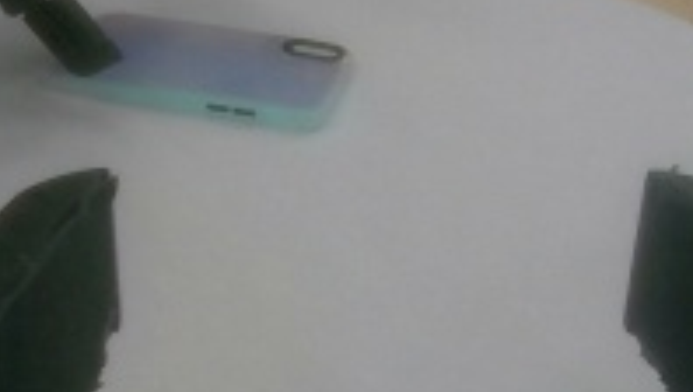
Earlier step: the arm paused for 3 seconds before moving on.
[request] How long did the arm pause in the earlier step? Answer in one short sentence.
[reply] The arm paused for 3 seconds.
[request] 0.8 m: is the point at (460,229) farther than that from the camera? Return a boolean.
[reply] False
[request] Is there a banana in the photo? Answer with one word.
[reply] No
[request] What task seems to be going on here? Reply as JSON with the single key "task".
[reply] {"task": "manipulating a phone case on a white surface"}
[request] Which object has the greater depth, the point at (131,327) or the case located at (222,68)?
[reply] case located at (222,68)
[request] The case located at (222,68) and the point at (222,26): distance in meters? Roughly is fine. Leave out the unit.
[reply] 0.06
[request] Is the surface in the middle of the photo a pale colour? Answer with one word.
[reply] Yes
